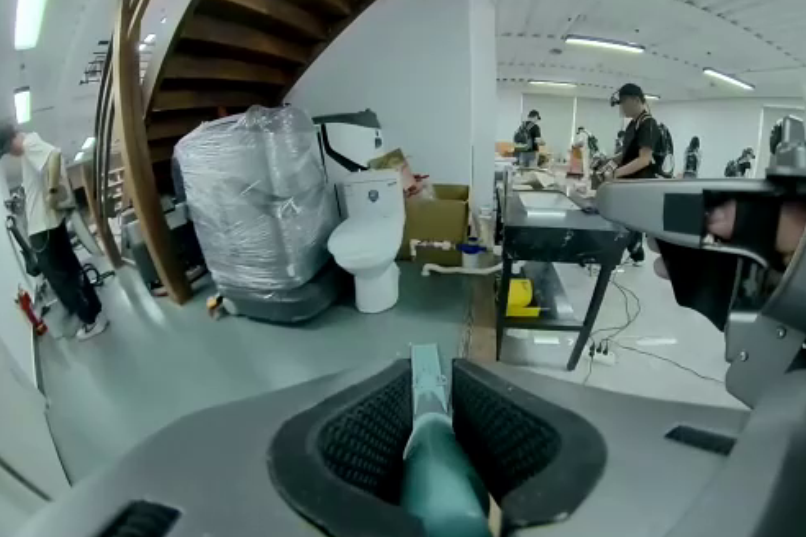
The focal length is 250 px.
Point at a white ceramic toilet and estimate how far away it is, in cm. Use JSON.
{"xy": [366, 243], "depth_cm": 124.6}
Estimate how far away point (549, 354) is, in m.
1.388
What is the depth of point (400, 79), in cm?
192.7
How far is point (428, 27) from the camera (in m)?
1.721
